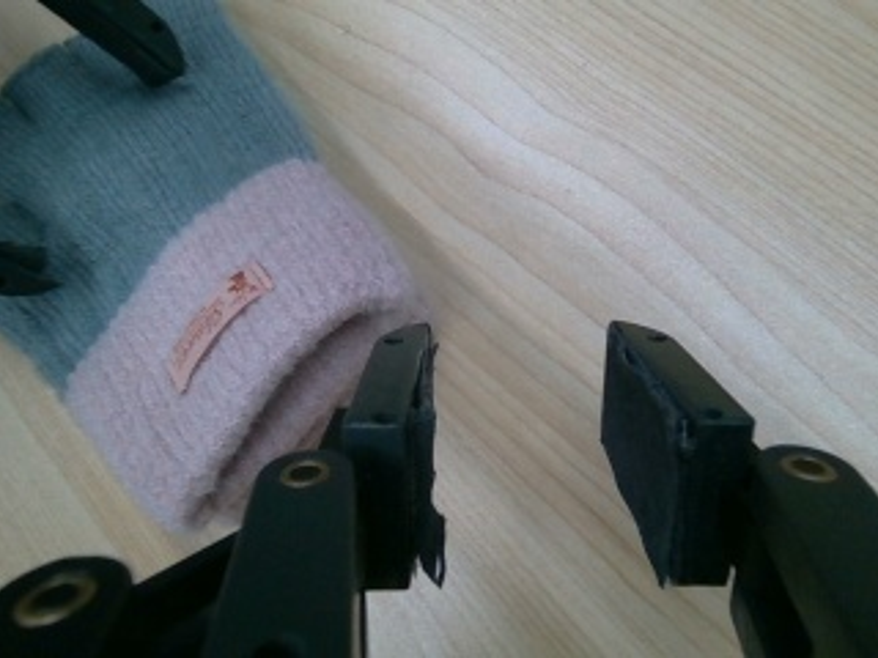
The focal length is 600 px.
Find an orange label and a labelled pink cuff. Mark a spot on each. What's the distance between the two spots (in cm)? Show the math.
Orange label: pixel (248, 283), depth: about 13.1 cm
Labelled pink cuff: pixel (187, 445), depth: about 12.7 cm
Difference in the image plane: about 3.7 cm
Depth difference = 13.1 - 12.7 = 0.4 cm
Total distance = sqrt(difference in the image plane^2 + depth difference^2) = sqrt(3.7^2 + 0.4^2) = 3.7 cm
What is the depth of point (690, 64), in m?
0.174
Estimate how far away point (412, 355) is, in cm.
9.2
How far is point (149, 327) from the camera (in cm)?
13.7
